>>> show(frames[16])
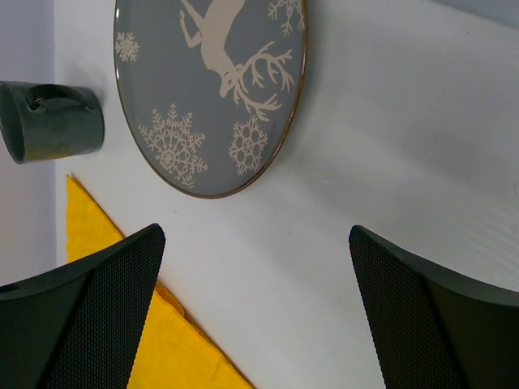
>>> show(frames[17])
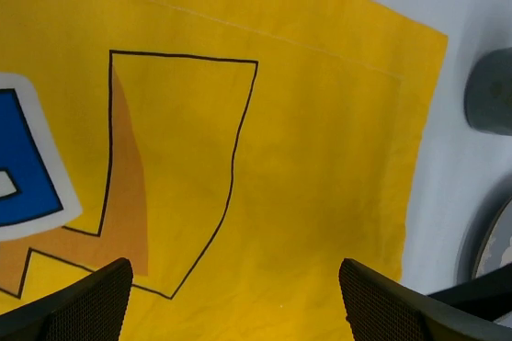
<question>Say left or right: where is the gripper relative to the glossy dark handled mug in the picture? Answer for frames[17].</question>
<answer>Left</answer>
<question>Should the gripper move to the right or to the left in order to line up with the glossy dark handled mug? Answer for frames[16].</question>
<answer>Left</answer>
